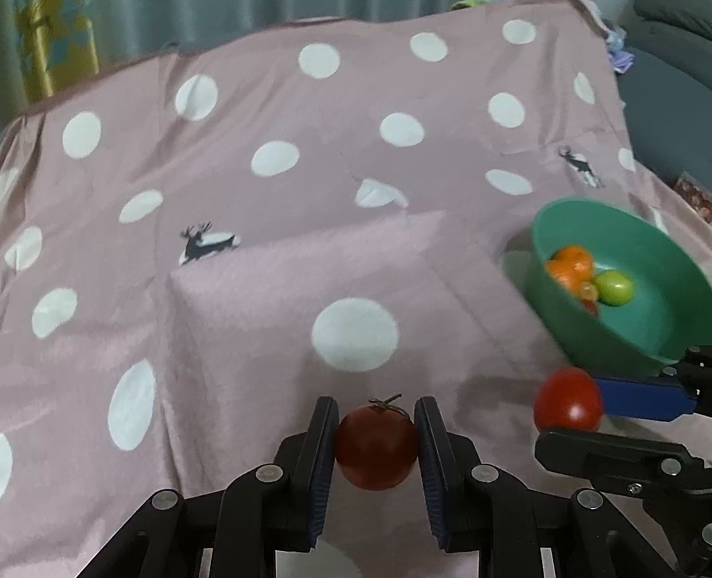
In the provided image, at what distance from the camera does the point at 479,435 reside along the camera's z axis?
21.4 centimetres

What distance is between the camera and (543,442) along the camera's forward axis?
0.097m

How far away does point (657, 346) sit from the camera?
0.253m

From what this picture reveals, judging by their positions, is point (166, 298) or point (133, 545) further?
point (166, 298)

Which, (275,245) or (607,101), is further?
(607,101)

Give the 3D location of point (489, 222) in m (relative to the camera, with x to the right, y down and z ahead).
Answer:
(0.151, -0.078, 0.379)

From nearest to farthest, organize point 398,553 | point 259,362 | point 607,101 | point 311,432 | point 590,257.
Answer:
point 311,432 → point 398,553 → point 259,362 → point 590,257 → point 607,101

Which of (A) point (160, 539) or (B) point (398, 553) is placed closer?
(A) point (160, 539)

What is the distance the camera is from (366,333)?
0.279m

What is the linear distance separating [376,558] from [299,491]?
0.471 ft

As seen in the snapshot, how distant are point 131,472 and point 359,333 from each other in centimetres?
20.6

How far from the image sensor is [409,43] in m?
0.513

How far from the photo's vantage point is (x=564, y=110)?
50.3cm

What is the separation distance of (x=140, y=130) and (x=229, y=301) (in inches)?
13.70

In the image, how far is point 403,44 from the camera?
0.512 m

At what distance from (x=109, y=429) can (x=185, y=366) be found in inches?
3.38

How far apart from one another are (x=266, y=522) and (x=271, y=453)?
163mm

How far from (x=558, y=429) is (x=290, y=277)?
0.820ft

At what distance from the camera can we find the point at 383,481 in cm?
9.9

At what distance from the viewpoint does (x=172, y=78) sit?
1.318ft

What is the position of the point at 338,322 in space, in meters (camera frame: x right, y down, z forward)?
(-0.015, 0.027, 0.287)

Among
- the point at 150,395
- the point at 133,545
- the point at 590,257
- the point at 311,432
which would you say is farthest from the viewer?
the point at 590,257

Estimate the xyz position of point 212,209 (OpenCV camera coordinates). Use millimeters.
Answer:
(-177, -100, 403)
